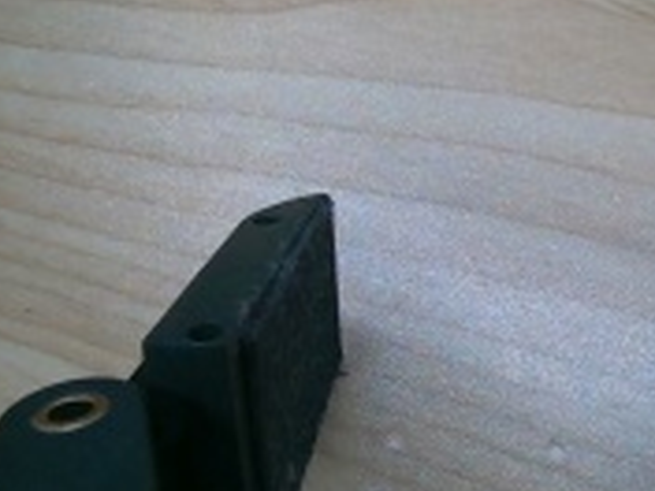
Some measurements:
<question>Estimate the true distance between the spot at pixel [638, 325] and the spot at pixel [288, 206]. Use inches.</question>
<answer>2.0 inches</answer>
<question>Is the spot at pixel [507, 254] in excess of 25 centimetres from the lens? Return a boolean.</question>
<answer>false</answer>
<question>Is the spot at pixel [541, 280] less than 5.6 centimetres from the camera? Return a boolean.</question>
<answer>false</answer>
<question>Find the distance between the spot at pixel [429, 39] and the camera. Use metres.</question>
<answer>0.134 metres</answer>
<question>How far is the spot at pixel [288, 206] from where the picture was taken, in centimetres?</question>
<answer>9.6 centimetres</answer>
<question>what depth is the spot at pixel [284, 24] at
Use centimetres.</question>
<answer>14.0 centimetres</answer>
